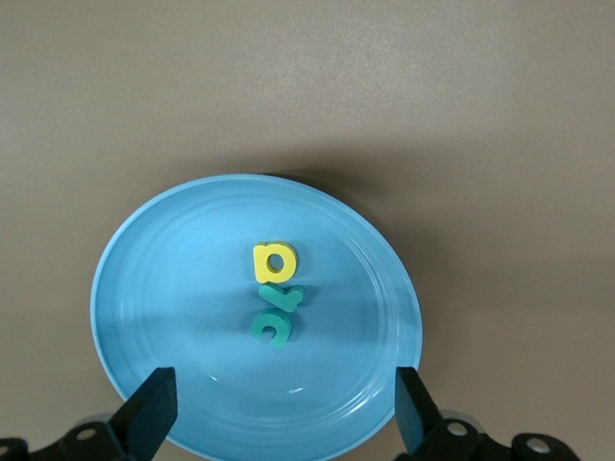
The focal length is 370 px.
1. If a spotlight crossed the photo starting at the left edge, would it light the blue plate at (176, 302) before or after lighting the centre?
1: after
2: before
2
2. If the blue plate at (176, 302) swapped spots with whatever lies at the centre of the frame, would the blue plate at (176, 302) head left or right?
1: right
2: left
1
